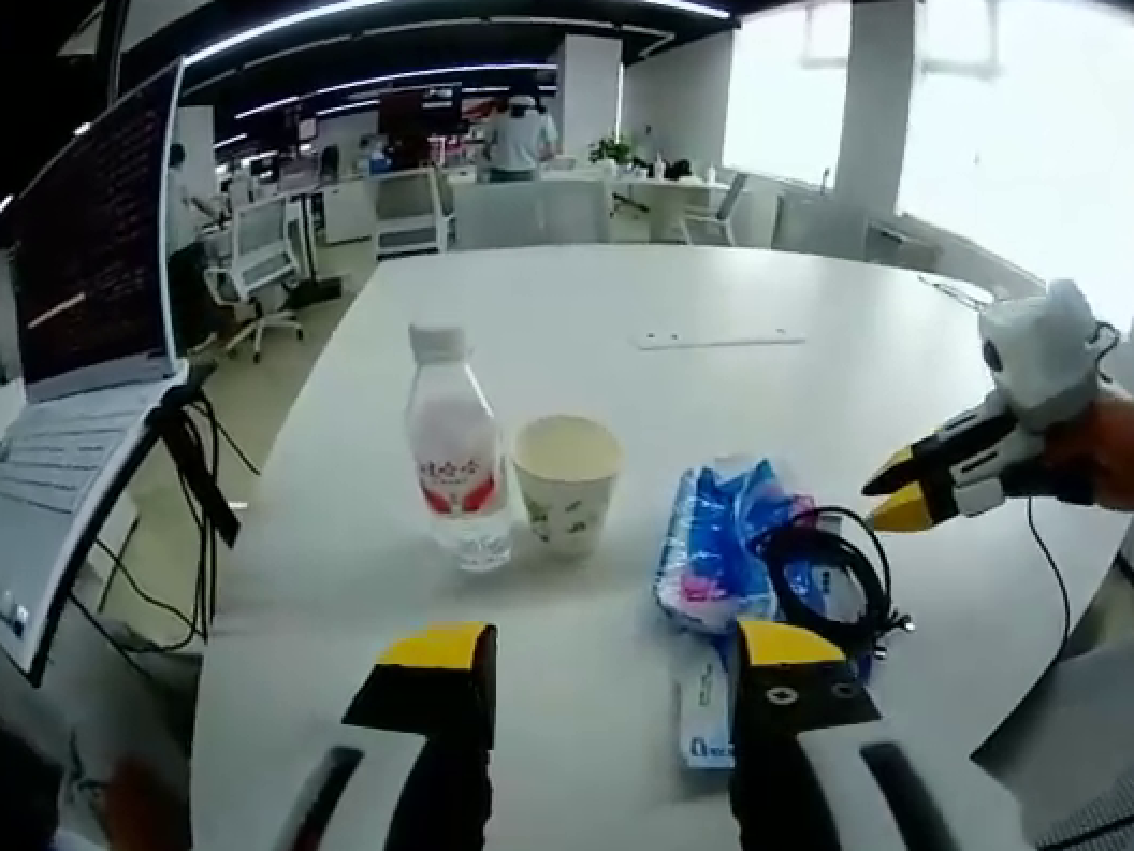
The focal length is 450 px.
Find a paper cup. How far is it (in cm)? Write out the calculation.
Position in the image: (568, 454)
Endpoints: (542, 542), (578, 418)
Apparent size = √((578 - 542)² + (542 - 418)²) = 129 px
Physical size ≈ 8.9 cm
Distance from the camera = focal length × physical size / apparent size = 450 × 8.9 / 129 = 31.0 cm
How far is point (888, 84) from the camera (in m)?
1.94
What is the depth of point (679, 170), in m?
3.32
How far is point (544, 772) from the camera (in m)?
0.19
